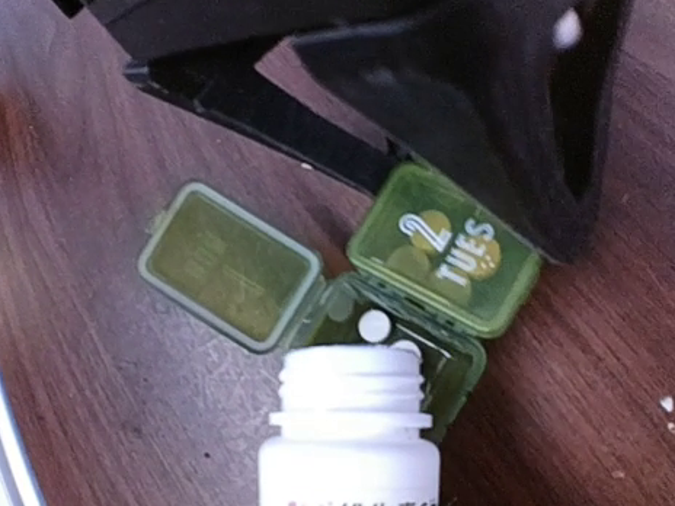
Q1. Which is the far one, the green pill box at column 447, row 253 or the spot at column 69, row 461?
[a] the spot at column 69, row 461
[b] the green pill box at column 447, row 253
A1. [a]

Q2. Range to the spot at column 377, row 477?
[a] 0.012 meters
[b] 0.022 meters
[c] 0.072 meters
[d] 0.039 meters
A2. [c]

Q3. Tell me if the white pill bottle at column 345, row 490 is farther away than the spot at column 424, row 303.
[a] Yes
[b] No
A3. [b]

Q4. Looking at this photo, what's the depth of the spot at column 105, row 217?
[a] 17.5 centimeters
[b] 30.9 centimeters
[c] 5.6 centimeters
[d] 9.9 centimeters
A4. [a]

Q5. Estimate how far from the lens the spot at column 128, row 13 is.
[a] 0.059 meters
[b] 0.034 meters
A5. [a]

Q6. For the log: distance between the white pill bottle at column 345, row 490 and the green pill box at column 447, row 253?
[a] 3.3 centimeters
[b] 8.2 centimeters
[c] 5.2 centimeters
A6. [c]

